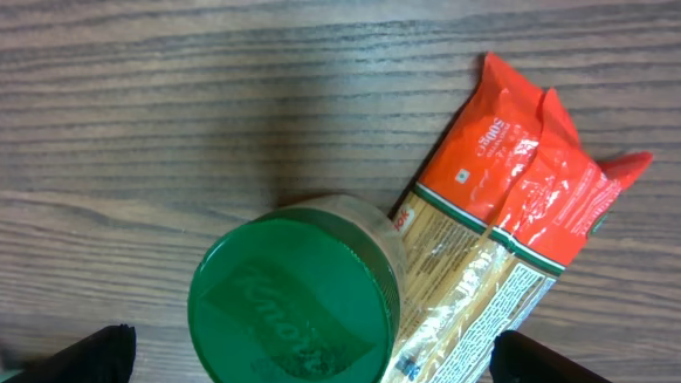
Q1. Where is the green-lidded jar relative to my fingertips, in my own frame?
A1. 0.4 cm to the left, 0.7 cm up and 2.1 cm forward in the hand's frame.

